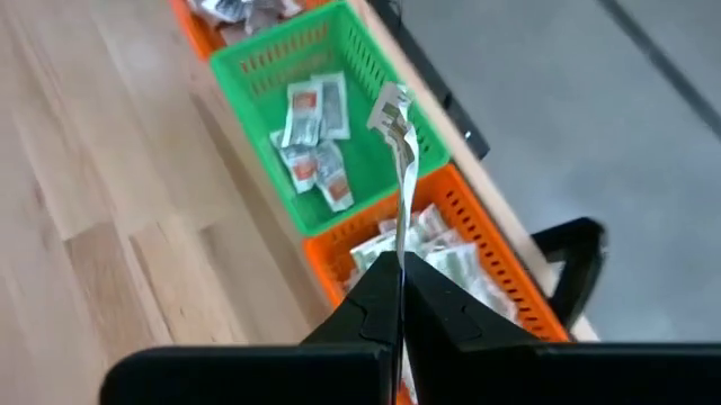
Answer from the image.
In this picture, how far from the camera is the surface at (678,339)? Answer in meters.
1.092 meters
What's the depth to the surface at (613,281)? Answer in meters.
1.129 meters
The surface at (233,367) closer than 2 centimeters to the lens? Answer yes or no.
no
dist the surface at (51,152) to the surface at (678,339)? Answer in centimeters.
150.8 centimeters
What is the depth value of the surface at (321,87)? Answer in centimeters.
30.3 centimeters
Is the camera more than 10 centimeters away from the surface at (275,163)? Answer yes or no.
yes
